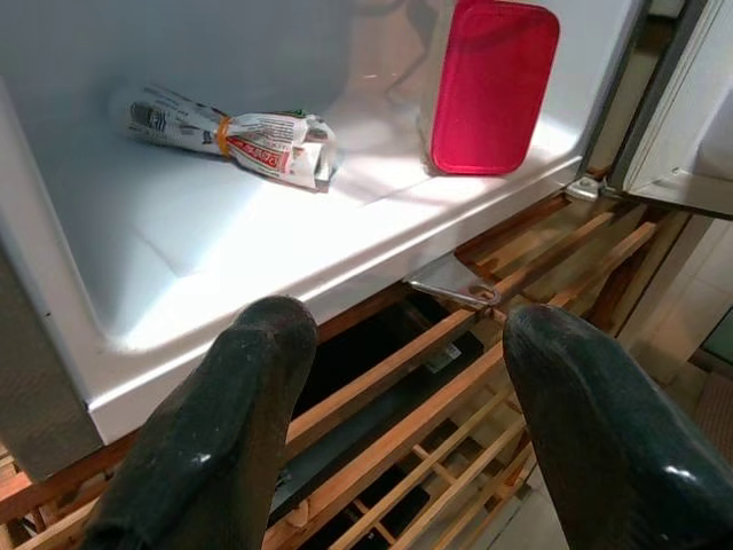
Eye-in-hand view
the metal bracket near (459,288) depth (from camera): 25.9 centimeters
distance camera to the point at (455,362): 25.1 centimeters
Euclidean distance the point at (211,402) to the metal bracket near (459,288): 20.9 centimeters
the point at (165,123) to the point at (488,124) straight line: 18.7 centimeters
nearer of the point at (165,123) and the point at (211,402): the point at (211,402)
further back: the point at (282,438) or the point at (176,207): the point at (176,207)
